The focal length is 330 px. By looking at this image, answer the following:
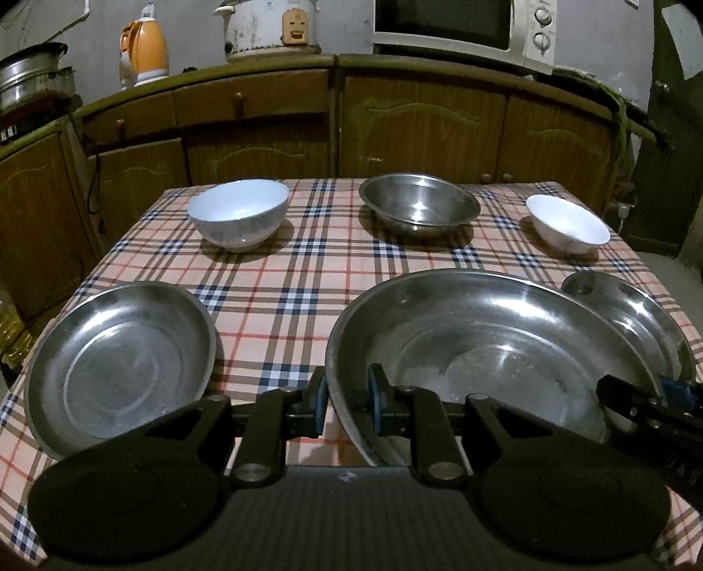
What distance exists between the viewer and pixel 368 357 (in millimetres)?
196

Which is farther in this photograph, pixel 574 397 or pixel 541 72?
pixel 541 72

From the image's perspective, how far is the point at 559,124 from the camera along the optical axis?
58.2 centimetres

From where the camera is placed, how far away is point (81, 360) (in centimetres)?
24.7

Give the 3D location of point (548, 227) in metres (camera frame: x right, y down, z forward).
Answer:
(0.278, -0.101, 0.391)

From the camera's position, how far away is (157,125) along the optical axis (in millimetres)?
620

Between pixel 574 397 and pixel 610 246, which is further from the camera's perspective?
pixel 610 246

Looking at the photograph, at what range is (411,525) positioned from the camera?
0.045 m

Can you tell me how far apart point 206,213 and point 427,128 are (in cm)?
51.2

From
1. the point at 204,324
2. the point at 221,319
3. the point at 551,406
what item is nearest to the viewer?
the point at 551,406

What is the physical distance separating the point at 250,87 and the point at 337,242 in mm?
457

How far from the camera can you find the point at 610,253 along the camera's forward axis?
0.430 metres

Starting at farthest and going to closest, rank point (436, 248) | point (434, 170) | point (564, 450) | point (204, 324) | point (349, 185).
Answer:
point (434, 170) → point (349, 185) → point (436, 248) → point (204, 324) → point (564, 450)

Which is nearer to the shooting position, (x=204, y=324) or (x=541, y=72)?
(x=204, y=324)

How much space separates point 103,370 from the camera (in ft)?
0.803

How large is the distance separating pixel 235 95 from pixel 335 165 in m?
0.284

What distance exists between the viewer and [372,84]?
1.917 feet

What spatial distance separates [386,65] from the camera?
54.8 centimetres

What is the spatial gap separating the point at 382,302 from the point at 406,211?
0.971ft

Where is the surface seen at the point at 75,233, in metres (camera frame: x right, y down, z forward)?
(-0.860, -0.209, 0.742)

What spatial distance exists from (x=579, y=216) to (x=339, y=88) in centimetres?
53.6

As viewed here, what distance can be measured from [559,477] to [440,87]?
2.410 feet

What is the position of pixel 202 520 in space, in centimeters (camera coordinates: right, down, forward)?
(-2.5, 3.8, 4.2)
